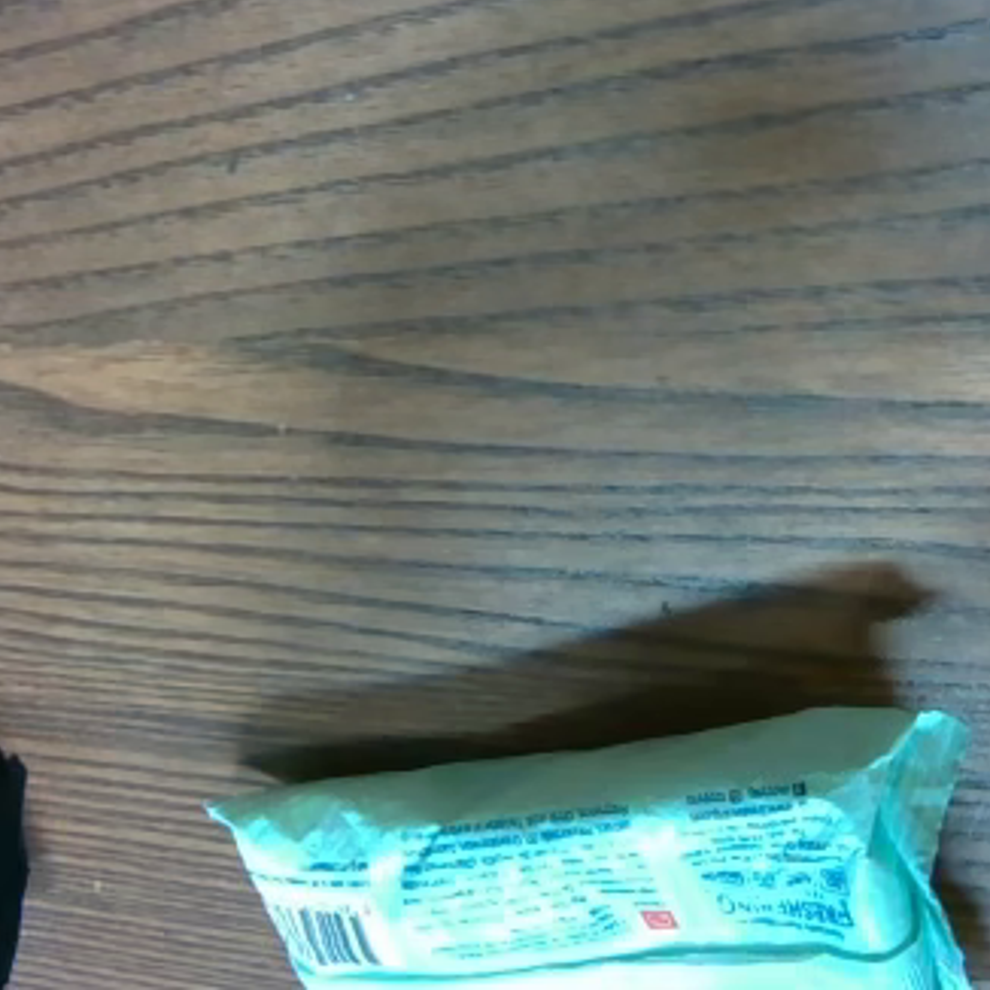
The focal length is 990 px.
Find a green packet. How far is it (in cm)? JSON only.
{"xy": [706, 857], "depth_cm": 13.9}
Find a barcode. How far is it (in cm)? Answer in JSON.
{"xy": [326, 939], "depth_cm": 16.1}
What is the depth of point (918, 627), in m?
0.149
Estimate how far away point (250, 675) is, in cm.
18.0
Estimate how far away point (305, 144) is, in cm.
14.5
